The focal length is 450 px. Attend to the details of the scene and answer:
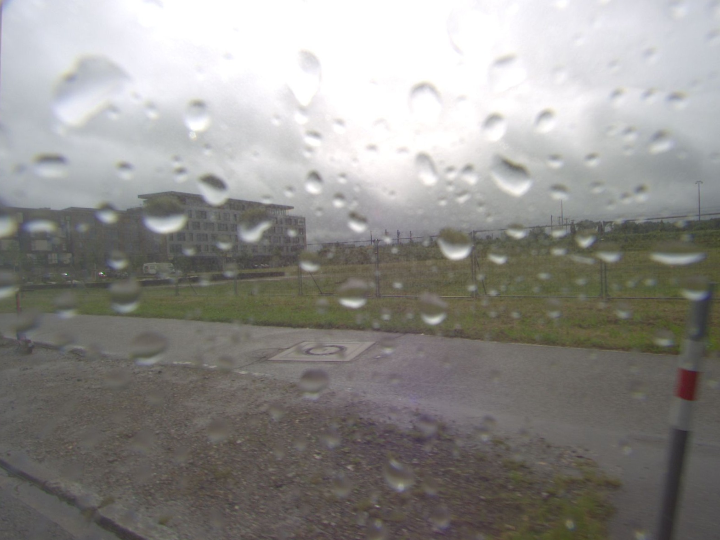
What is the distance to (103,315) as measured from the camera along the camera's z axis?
553 inches

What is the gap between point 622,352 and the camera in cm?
583

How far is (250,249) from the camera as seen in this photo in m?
18.7

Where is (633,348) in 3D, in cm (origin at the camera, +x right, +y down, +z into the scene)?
(368, 101, 582)

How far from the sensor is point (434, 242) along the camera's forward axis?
13.7m

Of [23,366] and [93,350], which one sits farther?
[93,350]

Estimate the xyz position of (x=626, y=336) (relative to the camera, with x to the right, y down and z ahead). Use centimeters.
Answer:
(406, 97, 659)

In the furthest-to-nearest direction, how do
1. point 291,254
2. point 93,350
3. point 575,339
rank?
point 291,254 > point 93,350 > point 575,339

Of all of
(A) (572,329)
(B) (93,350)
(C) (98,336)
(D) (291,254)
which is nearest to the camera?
(A) (572,329)

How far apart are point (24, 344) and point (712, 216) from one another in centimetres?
1438

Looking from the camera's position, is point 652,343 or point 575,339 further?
point 575,339

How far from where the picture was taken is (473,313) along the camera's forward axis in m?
9.39

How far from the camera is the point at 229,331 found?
963cm

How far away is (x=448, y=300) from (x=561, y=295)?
3.57 metres

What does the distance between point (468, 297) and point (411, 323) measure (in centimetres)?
679

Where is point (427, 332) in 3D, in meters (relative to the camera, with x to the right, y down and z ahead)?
(1.18, 1.05, 7.75)

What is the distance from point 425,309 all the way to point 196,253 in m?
13.0

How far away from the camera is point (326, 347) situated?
725 cm

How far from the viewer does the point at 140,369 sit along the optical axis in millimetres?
6938

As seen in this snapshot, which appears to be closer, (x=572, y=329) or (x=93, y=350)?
(x=572, y=329)

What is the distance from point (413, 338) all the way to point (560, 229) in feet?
20.2

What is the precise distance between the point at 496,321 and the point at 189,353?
558 centimetres

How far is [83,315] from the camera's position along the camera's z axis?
46.2ft
